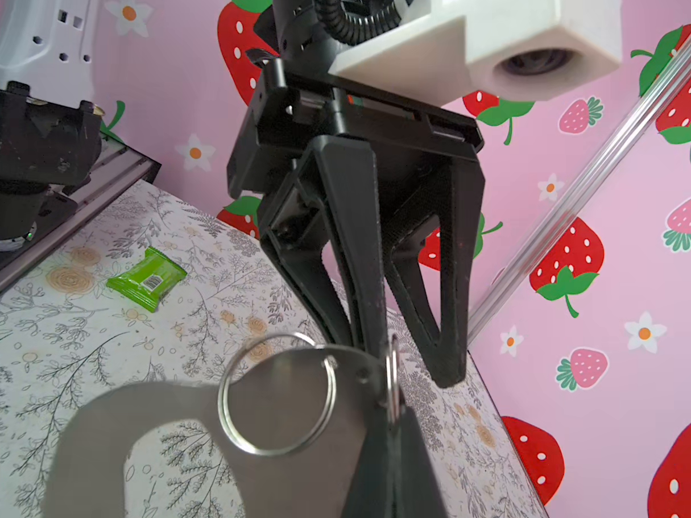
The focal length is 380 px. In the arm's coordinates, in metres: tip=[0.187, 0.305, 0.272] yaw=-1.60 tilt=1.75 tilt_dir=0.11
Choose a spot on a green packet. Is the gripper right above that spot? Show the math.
Green packet: pixel (156, 273)
Where the gripper would land: below the picture
Error right in the picture ≈ -0.158 m
Error up in the picture ≈ 0.340 m
Picture right, in the arm's axes = (cos(yaw), sin(yaw)) = (cos(-1.60), sin(-1.60)) = (-0.029, -1.000)
Picture up, in the arm's axes = (-sin(yaw), cos(yaw)) = (1.000, -0.029)
Move = error right × picture right + error up × picture up = -0.158 × (-0.029, -1.000) + 0.340 × (1.000, -0.029) = (0.345, 0.148) m
Goal = tip + move = (0.187, 0.305) + (0.345, 0.148) = (0.532, 0.453) m
Length of the move = √(0.345² + 0.148²) = 0.375 m
Lined up (within 0.02 m)? 0.375 ≥ 0.02, so no
